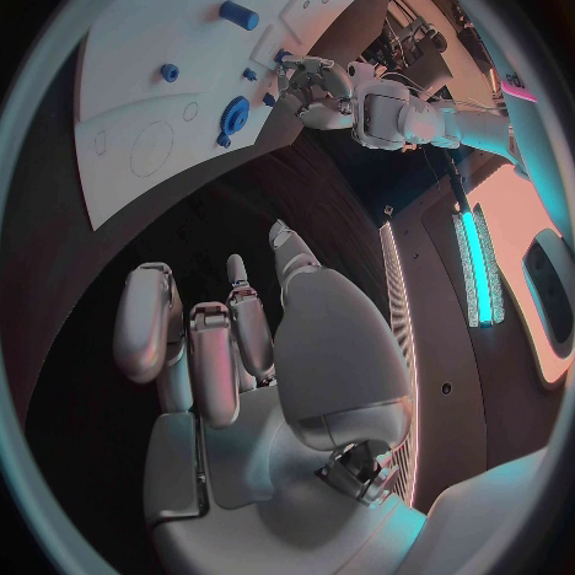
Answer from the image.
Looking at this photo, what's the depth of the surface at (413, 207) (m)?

2.130 m

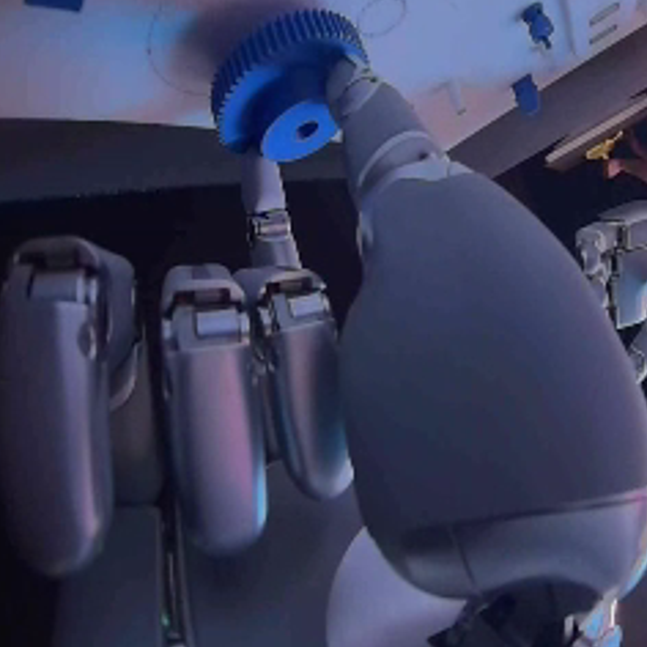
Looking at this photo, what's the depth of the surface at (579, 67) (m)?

0.256 m

